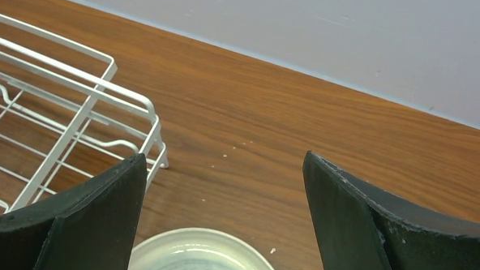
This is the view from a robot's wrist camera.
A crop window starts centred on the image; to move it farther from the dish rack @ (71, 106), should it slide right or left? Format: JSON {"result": "right"}
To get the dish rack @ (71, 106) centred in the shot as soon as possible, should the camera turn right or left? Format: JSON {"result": "left"}
